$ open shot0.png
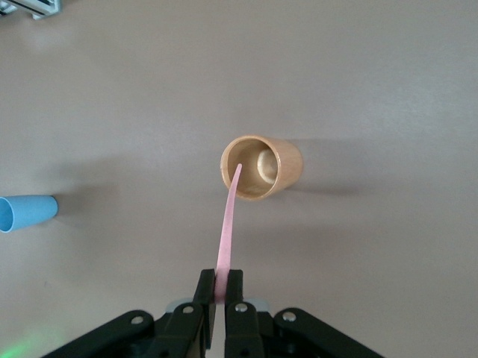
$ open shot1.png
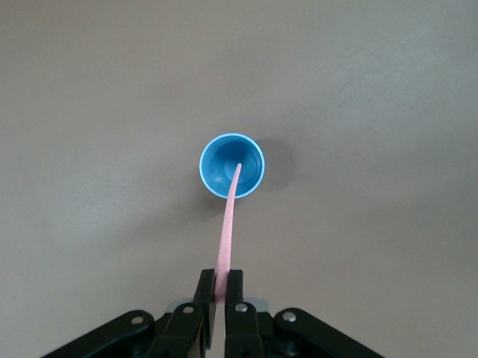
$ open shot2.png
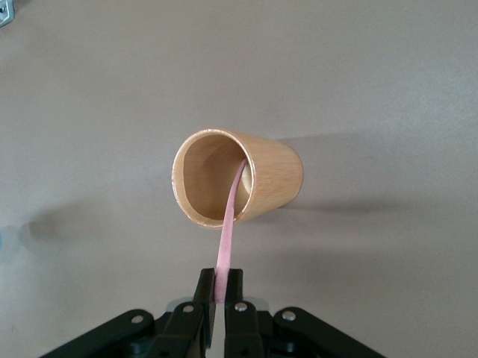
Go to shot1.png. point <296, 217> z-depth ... 0.443 meters.
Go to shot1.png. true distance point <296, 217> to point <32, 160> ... 0.448 meters.
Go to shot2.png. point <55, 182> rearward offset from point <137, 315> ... 0.429 meters.
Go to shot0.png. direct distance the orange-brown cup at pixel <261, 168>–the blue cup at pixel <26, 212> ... 0.529 meters.
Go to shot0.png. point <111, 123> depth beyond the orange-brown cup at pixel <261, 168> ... 0.131 meters.
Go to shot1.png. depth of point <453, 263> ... 0.422 meters.
